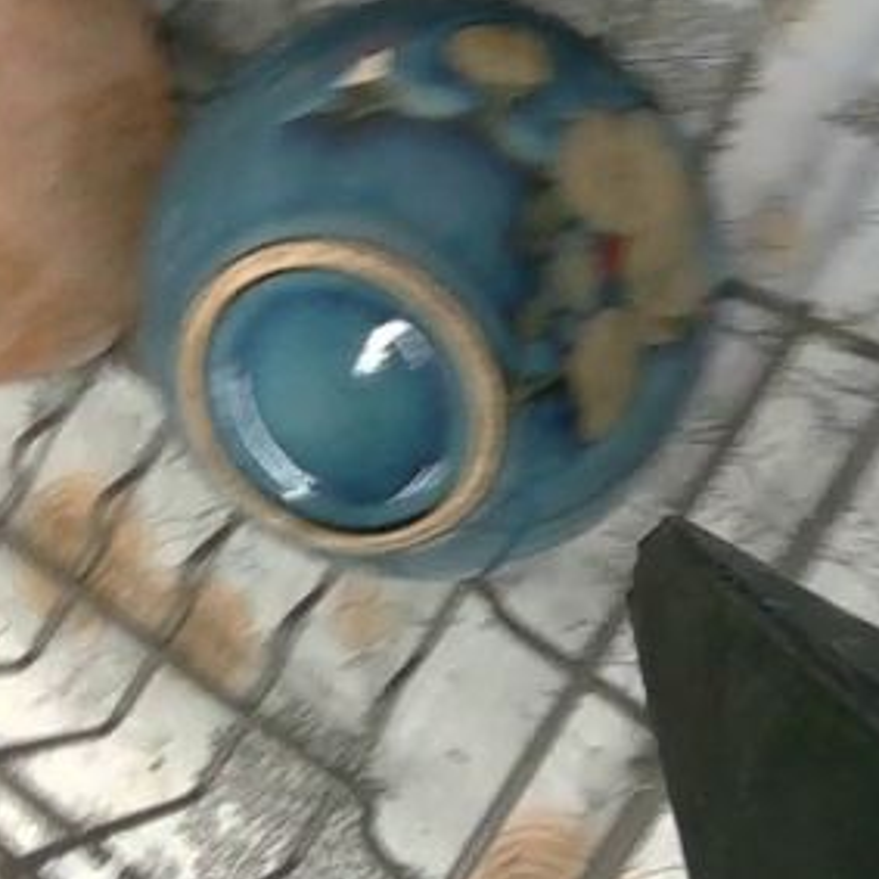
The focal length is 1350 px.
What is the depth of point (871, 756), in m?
0.085
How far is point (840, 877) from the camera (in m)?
0.091
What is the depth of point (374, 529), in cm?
24.6
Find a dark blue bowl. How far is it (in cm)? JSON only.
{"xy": [436, 259], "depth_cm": 22.4}
